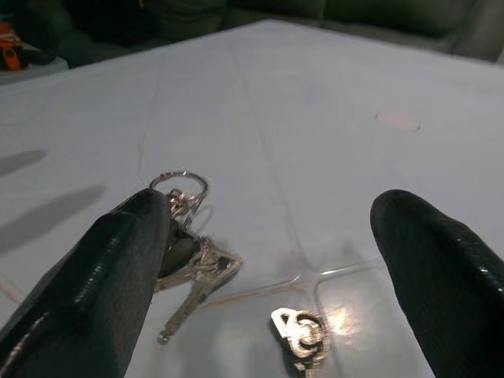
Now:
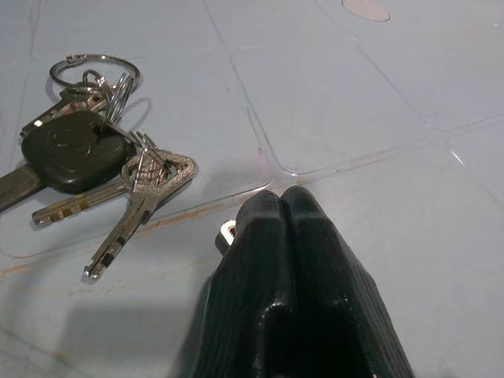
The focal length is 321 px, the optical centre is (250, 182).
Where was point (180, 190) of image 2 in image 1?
[229, 279]
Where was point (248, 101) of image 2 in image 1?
[286, 208]
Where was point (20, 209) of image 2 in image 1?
hidden
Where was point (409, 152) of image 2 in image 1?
hidden
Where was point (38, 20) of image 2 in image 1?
[144, 146]
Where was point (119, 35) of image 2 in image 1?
[196, 155]
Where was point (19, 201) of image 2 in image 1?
hidden
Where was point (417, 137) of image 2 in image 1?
hidden
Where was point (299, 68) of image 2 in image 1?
[331, 179]
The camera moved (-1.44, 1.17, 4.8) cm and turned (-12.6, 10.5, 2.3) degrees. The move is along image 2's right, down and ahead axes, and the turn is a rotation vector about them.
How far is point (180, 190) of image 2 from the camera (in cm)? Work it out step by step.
Match in image 1: (229, 279)
Lens distortion: small
With the camera's turn undone = (229, 279) rotated by (12.6, -10.5, -2.3) degrees = (173, 209)
Shift in y = 209 - 190 = 19 px
Pixels from centre = 209 - 182 = 27 px
Depth = (focal length × move down - pixels from centre × move ahead) / shift = (321 × 1.17 - 27 × 4.8) / 19 = (375.57 - 129.6) / 19 = 245.97 / 19 = 12.9 cm
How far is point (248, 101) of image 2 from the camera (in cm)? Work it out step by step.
Match in image 1: (286, 208)
Lens distortion: small
With the camera's turn undone = (286, 208) rotated by (12.6, -10.5, -2.3) degrees = (226, 137)
Shift in y = 137 - 101 = 36 px
Pixels from centre = 137 - 182 = -45 px
Depth = (focal length × move down - pixels from centre × move ahead) / shift = (321 × 1.17 - (-45) × 4.8) / 36 = (375.57 - (-216)) / 36 = 591.57 / 36 = 16.4 cm
